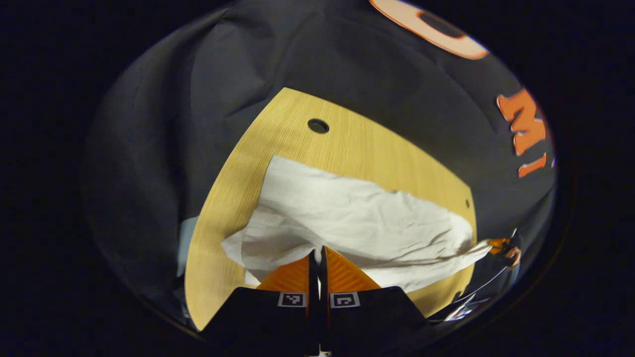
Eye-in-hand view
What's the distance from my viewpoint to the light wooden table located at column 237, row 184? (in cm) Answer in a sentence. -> In this image, the depth of the light wooden table located at column 237, row 184 is roughly 27.0 centimetres.
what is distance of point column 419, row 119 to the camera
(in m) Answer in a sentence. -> The depth of point column 419, row 119 is 0.380 metres.
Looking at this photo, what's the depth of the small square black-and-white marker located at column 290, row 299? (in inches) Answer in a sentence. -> The small square black-and-white marker located at column 290, row 299 appears at a camera distance of 2.4 inches.
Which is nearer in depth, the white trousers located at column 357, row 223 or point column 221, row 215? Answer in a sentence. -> Of the white trousers located at column 357, row 223 and point column 221, row 215, the camera is closer to point column 221, row 215.
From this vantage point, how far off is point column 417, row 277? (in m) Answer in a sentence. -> From the viewpoint of this photo, point column 417, row 277 is 0.257 metres away.
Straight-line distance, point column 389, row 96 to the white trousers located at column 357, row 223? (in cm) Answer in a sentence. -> The white trousers located at column 357, row 223 lies at a distance from point column 389, row 96 of about 37.8 centimetres.
